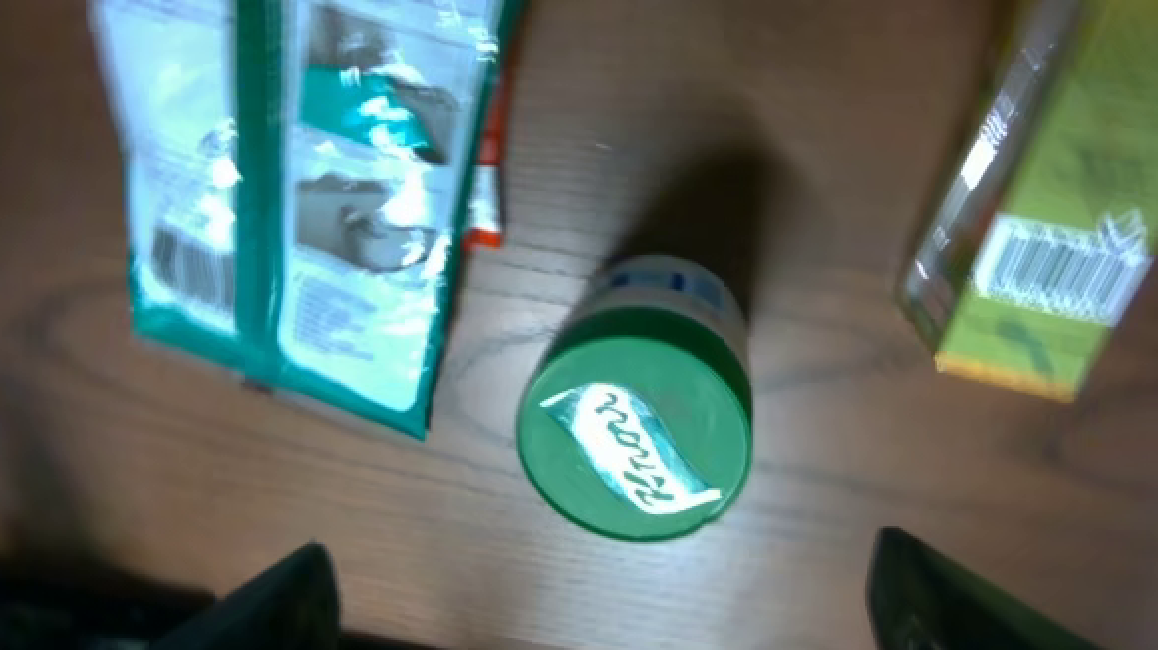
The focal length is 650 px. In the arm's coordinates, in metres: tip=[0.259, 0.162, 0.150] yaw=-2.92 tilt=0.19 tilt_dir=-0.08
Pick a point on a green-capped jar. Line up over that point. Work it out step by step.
Green-capped jar: at (632, 419)
Where the gripper would land: (646, 388)
Error right in the picture ≈ -0.003 m
Error up in the picture ≈ -0.009 m
Picture right, in the arm's axes = (cos(yaw), sin(yaw)) = (cos(-2.92), sin(-2.92)) = (-0.976, -0.220)
Picture up, in the arm's axes = (-sin(yaw), cos(yaw)) = (0.220, -0.976)
Move = error right * picture right + error up * picture up = -0.003 * (-0.976, -0.220) + (-0.009) * (0.220, -0.976) = (0.001, 0.009) m
Goal = tip + move = (0.259, 0.162) + (0.001, 0.009) = (0.260, 0.171) m
Distance to move = sqrt(0.001^2 + 0.009^2) = 0.009 m
Lined up already (within 0.02 m)? 0.009 < 0.02, so yes
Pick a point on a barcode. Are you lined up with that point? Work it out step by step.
Barcode: at (1049, 270)
Where the gripper would land: (646, 388)
Error right in the picture ≈ 0.100 m
Error up in the picture ≈ 0.028 m
Picture right, in the arm's axes = (cos(yaw), sin(yaw)) = (cos(-2.92), sin(-2.92)) = (-0.976, -0.220)
Picture up, in the arm's axes = (-sin(yaw), cos(yaw)) = (0.220, -0.976)
Move = error right * picture right + error up * picture up = 0.100 * (-0.976, -0.220) + 0.028 * (0.220, -0.976) = (-0.091, -0.049) m
Goal = tip + move = (0.259, 0.162) + (-0.091, -0.049) = (0.168, 0.113) m
Distance to move = sqrt((-0.091)^2 + (-0.049)^2) = 0.103 m
Lined up (within 0.02 m)? 0.103 >= 0.02, so no
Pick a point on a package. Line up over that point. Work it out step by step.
Package: at (1085, 158)
Where the gripper would land: (646, 388)
Error right in the picture ≈ 0.100 m
Error up in the picture ≈ 0.055 m
Picture right, in the arm's axes = (cos(yaw), sin(yaw)) = (cos(-2.92), sin(-2.92)) = (-0.976, -0.220)
Picture up, in the arm's axes = (-sin(yaw), cos(yaw)) = (0.220, -0.976)
Move = error right * picture right + error up * picture up = 0.100 * (-0.976, -0.220) + 0.055 * (0.220, -0.976) = (-0.086, -0.076) m
Goal = tip + move = (0.259, 0.162) + (-0.086, -0.076) = (0.173, 0.086) m
Distance to move = sqrt((-0.086)^2 + (-0.076)^2) = 0.115 m
Lined up already (within 0.02 m)? 0.115 >= 0.02, so no
